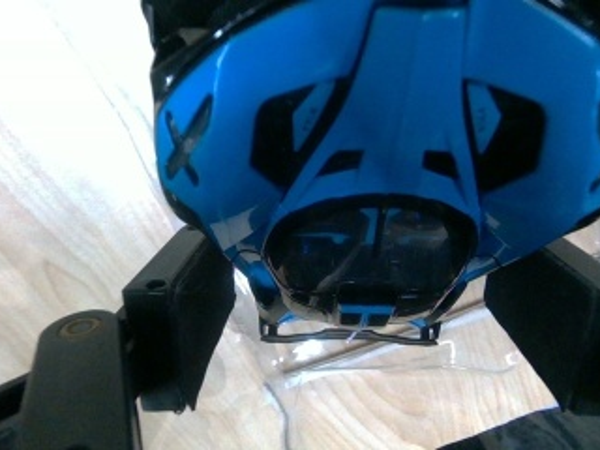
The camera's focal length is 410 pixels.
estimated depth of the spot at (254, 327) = 213 millimetres
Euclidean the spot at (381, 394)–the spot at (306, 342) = 69 millimetres
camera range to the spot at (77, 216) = 175 millimetres
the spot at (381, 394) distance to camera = 251 millimetres
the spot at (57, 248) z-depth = 181 millimetres
